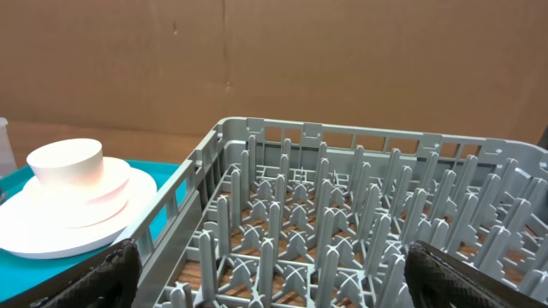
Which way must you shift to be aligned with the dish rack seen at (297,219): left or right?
right

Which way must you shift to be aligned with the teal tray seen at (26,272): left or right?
left

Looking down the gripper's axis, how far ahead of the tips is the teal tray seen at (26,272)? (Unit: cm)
13.9

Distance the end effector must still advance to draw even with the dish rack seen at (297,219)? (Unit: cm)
22.4

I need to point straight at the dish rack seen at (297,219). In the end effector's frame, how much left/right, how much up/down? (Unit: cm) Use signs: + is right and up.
3.3, -15.9

